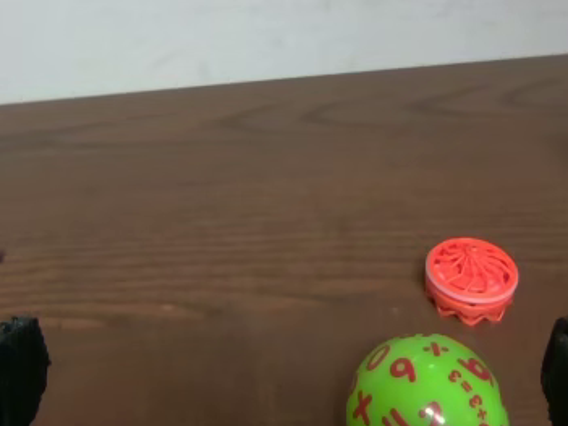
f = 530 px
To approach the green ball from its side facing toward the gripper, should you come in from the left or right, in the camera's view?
left
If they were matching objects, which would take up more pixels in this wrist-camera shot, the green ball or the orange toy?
the green ball
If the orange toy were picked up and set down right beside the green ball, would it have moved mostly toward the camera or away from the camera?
toward the camera
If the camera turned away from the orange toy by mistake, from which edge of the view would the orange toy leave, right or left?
right
